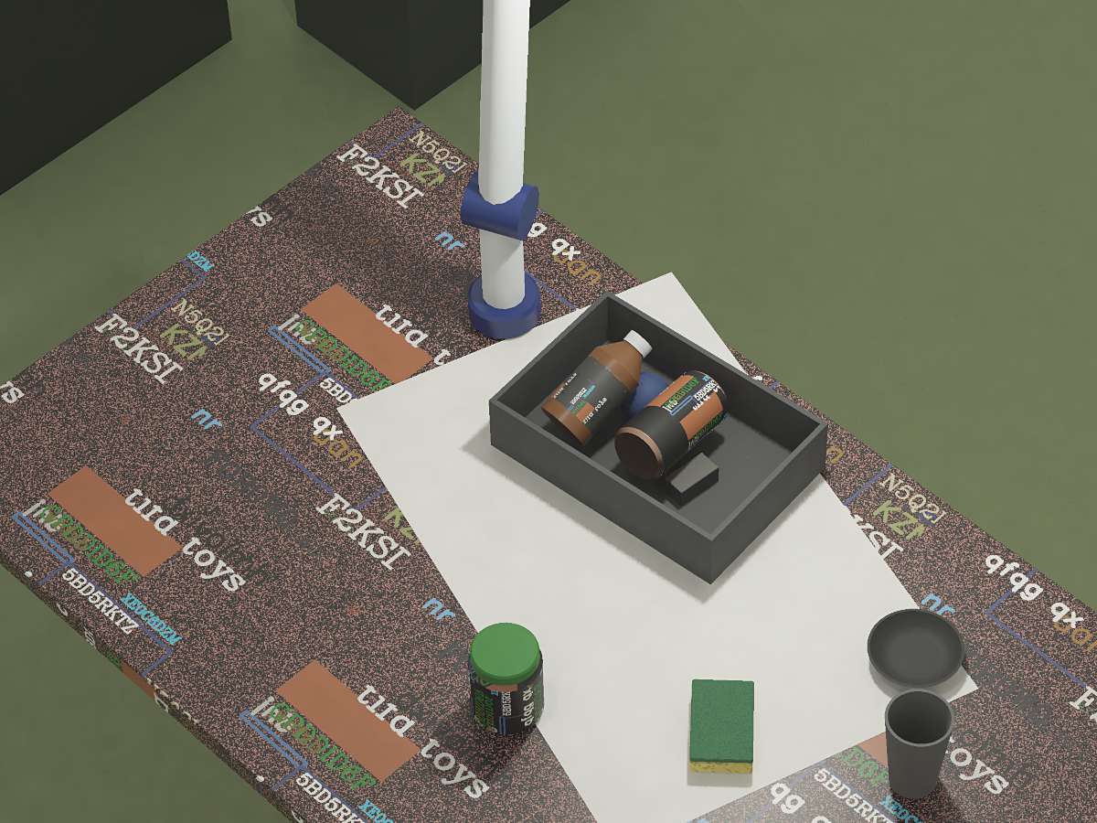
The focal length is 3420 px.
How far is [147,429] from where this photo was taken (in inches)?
146.19

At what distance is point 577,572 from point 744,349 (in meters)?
1.335

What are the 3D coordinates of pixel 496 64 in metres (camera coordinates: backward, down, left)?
(-3.517, -0.357, 0.053)

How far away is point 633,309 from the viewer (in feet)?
12.171

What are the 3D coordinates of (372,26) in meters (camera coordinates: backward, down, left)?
(-5.121, -0.576, 0.264)

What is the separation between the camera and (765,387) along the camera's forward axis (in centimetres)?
363.6

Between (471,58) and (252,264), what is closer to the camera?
(252,264)

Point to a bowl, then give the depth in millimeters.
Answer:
(915,647), 3503 millimeters

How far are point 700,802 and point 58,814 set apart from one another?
1.269m

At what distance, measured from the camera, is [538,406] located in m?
3.719

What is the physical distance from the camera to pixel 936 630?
11.518 feet

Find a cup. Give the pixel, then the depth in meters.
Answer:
(917, 741), 3.396 meters

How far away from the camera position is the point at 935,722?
3365 mm

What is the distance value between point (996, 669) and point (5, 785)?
150.0 cm

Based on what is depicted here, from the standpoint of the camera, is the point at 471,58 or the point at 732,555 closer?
the point at 732,555

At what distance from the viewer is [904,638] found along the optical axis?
351.1 cm

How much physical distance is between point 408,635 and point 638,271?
1521 millimetres

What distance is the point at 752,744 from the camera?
3406 millimetres
